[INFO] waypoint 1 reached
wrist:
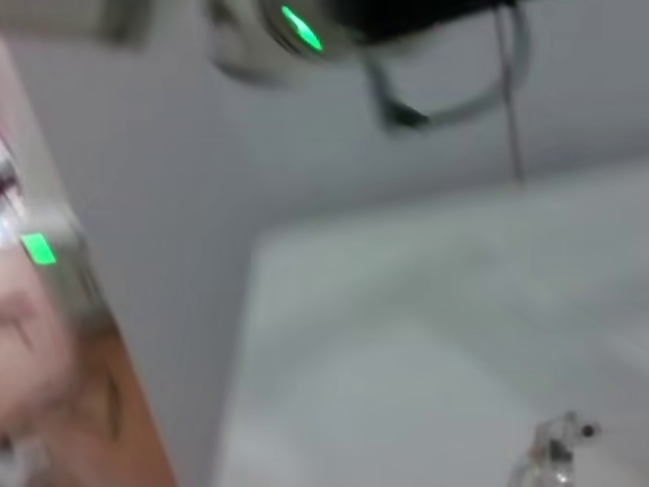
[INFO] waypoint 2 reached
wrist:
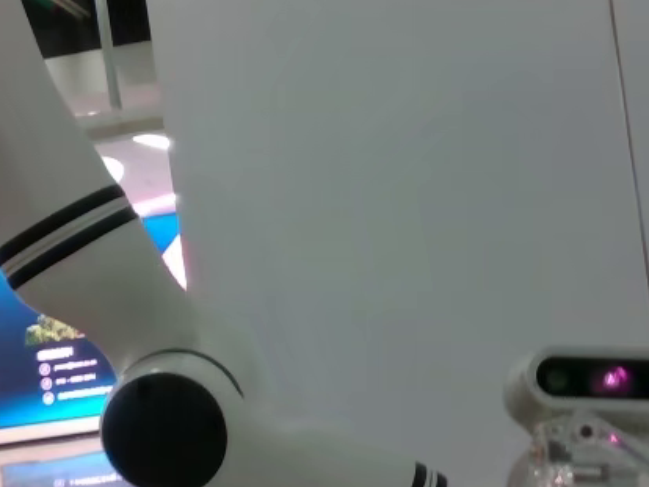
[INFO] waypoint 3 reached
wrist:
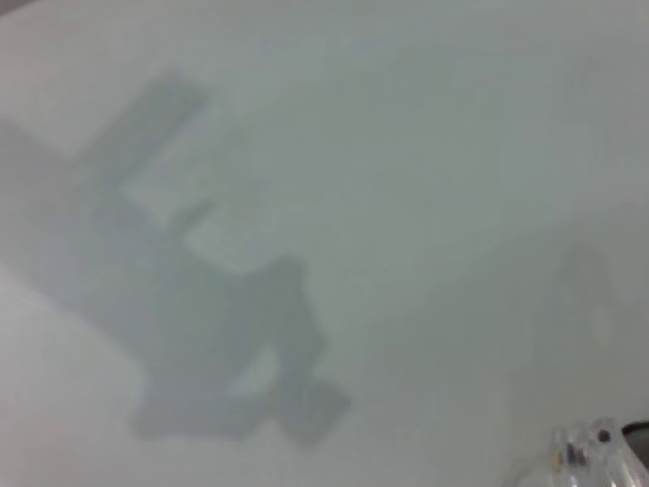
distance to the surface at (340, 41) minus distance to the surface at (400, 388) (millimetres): 148
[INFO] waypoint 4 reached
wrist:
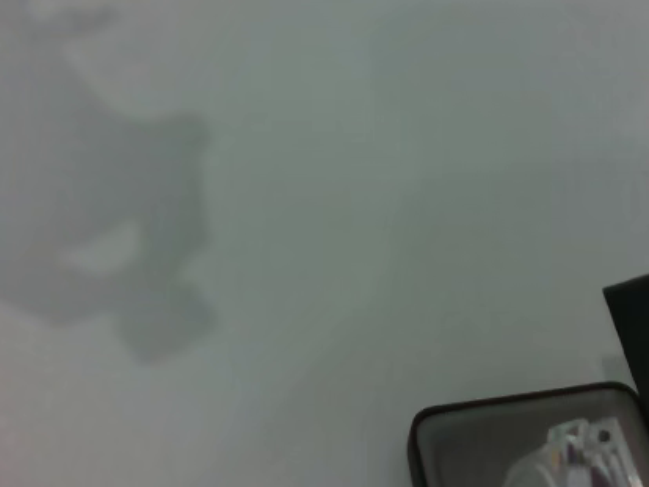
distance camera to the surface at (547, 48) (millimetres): 346
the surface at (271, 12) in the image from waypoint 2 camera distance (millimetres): 802
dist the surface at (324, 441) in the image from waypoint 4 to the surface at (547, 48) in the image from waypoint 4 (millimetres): 173
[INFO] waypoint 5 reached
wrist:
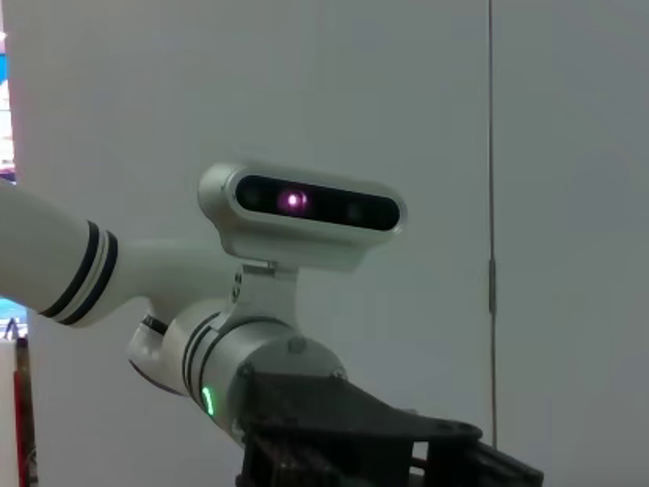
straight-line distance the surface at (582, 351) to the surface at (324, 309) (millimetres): 208
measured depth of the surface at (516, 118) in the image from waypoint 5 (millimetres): 732
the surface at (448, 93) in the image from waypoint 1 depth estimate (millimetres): 758
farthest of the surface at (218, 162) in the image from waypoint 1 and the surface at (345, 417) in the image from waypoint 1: surface at (218, 162) in the image from waypoint 1
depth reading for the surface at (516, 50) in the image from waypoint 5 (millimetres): 726
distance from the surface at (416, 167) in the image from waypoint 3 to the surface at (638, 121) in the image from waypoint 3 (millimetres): 96
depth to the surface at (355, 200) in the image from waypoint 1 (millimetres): 811
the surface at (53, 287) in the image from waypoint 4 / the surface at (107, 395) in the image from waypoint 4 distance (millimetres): 39
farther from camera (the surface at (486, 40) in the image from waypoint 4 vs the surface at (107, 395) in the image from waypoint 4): surface at (486, 40) in the image from waypoint 4
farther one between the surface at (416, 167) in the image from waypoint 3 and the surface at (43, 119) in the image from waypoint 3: surface at (43, 119) in the image from waypoint 3
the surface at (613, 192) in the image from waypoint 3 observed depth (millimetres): 377
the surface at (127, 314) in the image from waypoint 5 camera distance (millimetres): 775
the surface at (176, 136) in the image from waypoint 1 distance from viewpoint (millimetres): 795
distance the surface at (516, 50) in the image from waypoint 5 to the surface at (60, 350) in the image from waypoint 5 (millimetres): 437
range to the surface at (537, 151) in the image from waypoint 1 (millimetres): 776
